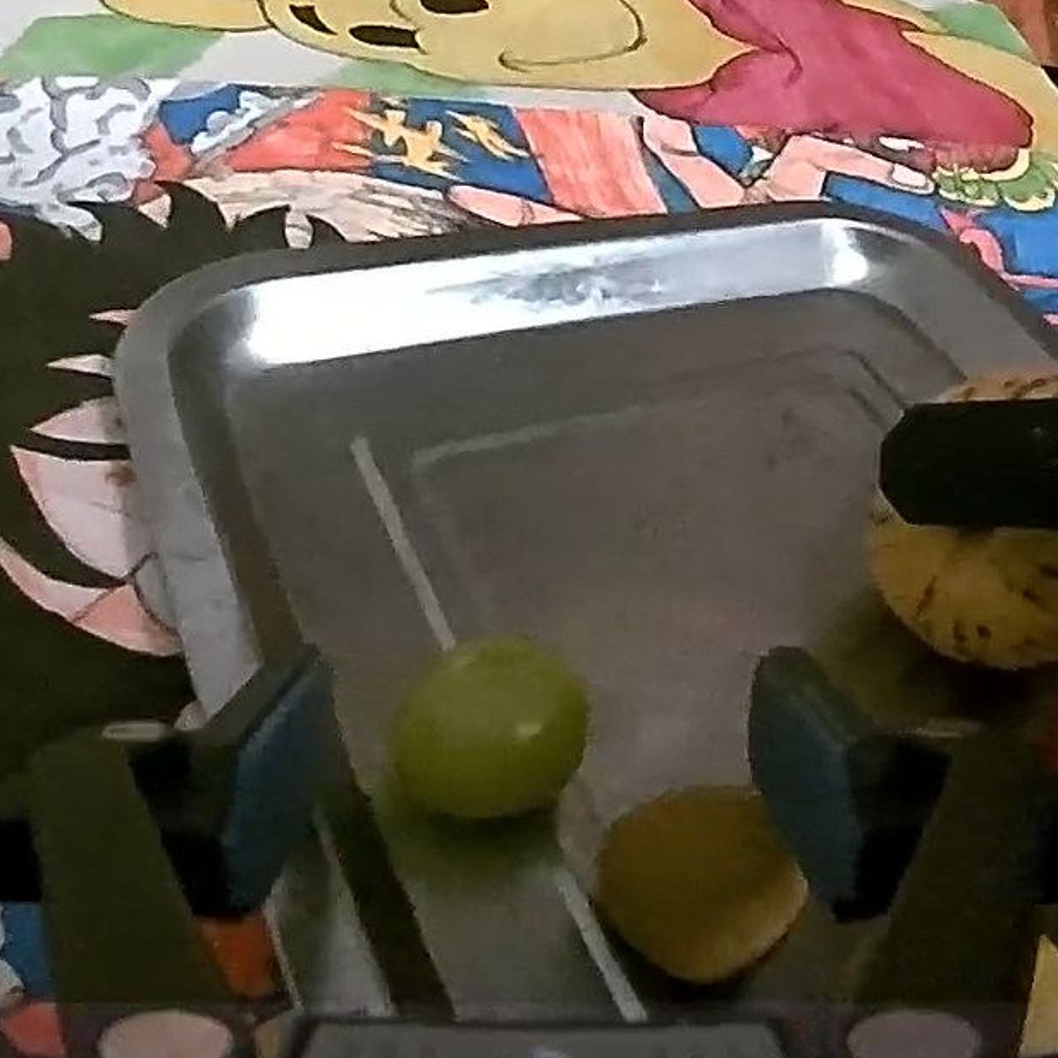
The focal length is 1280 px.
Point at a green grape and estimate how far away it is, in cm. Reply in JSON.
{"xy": [494, 714], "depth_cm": 17.0}
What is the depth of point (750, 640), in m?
0.212
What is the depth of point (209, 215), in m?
0.296
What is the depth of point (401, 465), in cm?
23.5
